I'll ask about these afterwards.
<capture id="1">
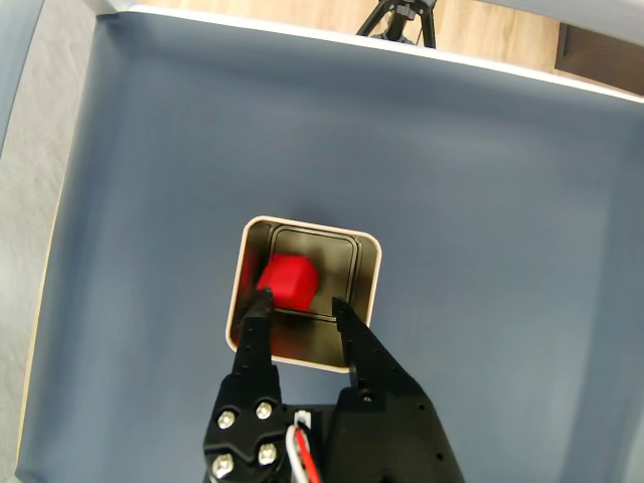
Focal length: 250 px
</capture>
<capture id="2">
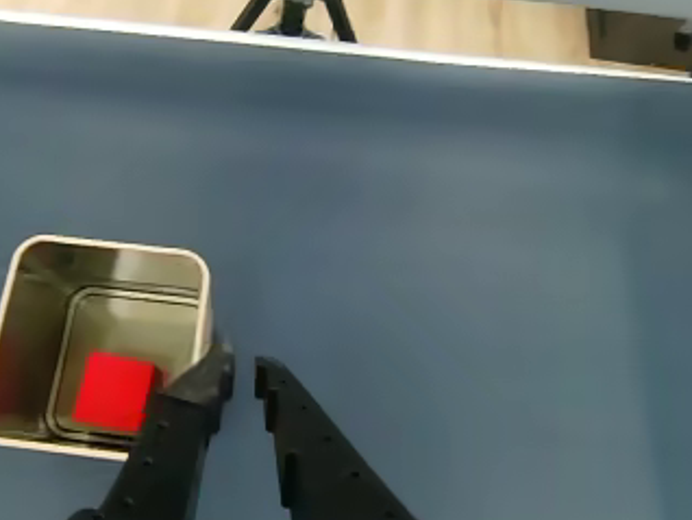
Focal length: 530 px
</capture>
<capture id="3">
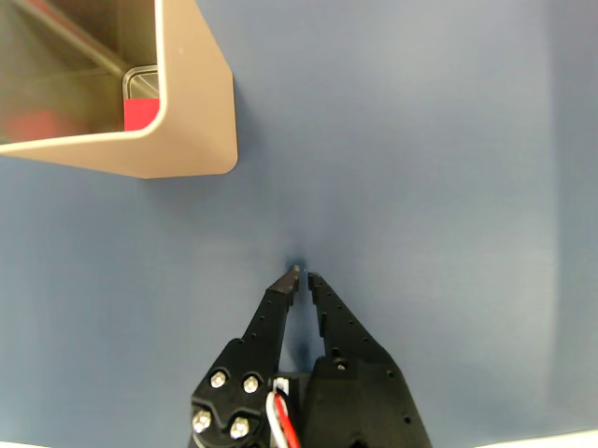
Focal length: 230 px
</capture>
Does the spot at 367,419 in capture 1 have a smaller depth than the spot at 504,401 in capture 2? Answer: Yes.
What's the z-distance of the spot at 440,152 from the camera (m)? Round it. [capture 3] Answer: 0.15
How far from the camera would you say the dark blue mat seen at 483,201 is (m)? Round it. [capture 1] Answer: 0.21
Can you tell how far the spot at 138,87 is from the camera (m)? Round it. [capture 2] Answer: 0.30
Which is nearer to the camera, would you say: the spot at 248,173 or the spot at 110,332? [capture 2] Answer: spot at 110,332
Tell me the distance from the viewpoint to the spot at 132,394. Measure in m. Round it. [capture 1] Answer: 0.21
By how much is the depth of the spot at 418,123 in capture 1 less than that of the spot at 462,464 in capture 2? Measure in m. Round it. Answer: 0.07
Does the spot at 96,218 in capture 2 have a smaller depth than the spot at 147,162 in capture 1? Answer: No.
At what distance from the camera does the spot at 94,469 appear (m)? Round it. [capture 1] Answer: 0.21
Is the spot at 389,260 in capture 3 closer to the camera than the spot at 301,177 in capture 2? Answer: Yes.
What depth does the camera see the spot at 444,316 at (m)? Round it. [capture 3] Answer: 0.15
